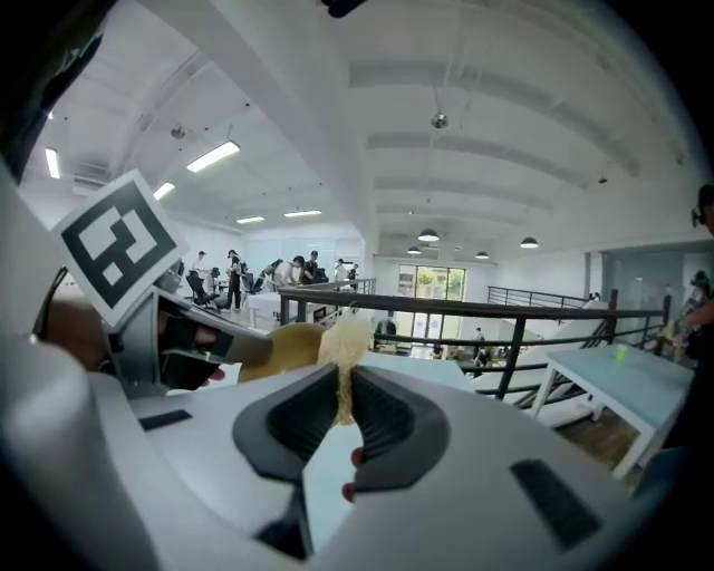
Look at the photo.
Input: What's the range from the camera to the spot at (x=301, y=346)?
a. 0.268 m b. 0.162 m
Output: b
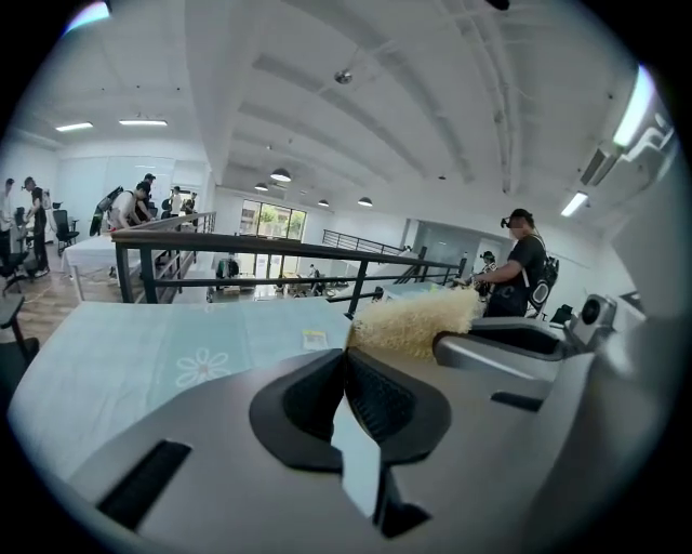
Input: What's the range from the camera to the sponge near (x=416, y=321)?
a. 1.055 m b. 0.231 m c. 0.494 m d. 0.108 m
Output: d
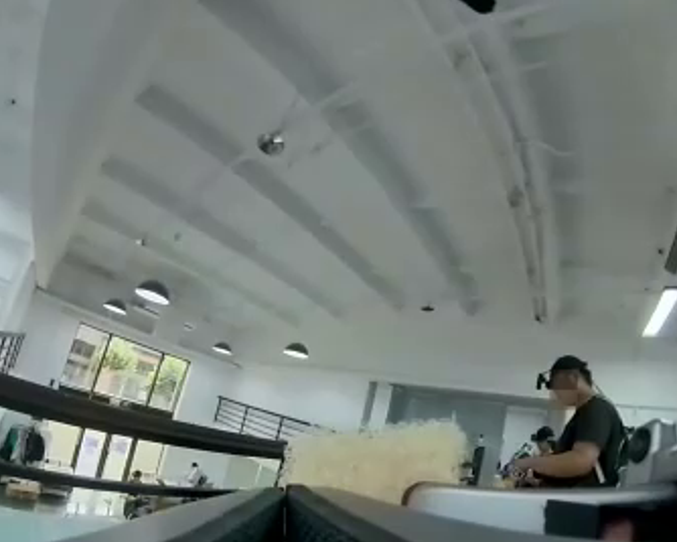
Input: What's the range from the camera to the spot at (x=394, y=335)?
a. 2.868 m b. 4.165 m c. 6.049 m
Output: c
